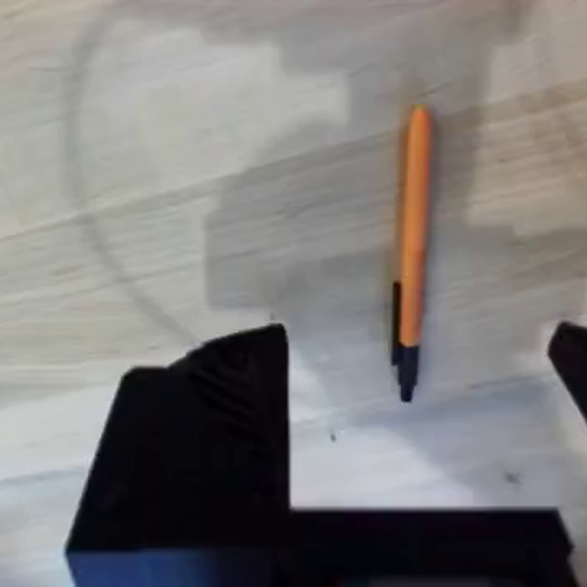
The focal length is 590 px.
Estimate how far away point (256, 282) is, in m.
0.301
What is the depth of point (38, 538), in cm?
37.2
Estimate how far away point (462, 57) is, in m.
0.257
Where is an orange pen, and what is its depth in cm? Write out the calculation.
Location: (408, 287)
Edges: (402, 400), (419, 107)
Size in the image = √((419 − 402)² + (400 − 107)²) = 293 px
Actual size ≈ 14.6 cm
Depth = focal length × actual size / size in the image = 590 × 14.6 / 293 = 29.4 cm
